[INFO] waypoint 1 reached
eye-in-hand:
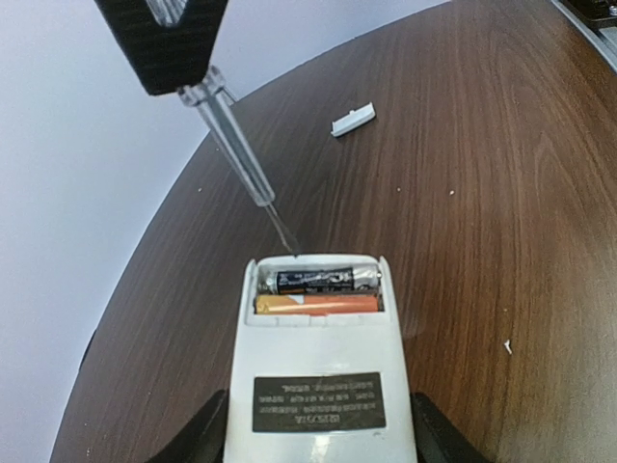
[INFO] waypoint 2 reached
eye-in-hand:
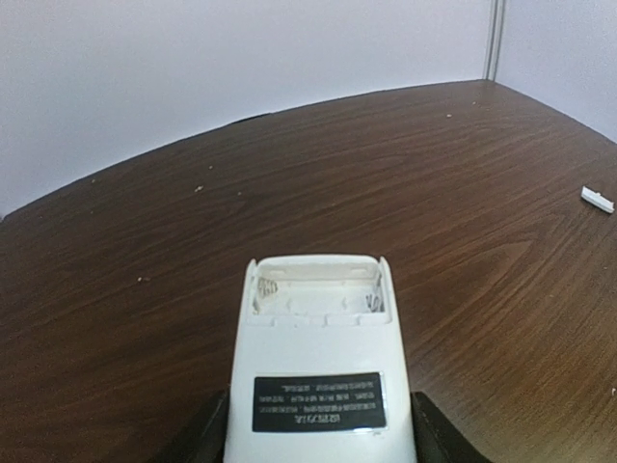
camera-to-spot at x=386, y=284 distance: 11.4 centimeters
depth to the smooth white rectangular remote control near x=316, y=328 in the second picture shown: 10.0 centimeters
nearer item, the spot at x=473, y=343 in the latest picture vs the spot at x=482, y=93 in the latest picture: the spot at x=473, y=343 in the latest picture
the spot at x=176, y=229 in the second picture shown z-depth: 31.4 centimeters
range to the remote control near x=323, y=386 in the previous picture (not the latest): 8.6 centimeters
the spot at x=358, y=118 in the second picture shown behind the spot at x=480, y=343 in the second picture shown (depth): 28.5 centimeters
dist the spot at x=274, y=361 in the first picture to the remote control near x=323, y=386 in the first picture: 1.7 centimeters
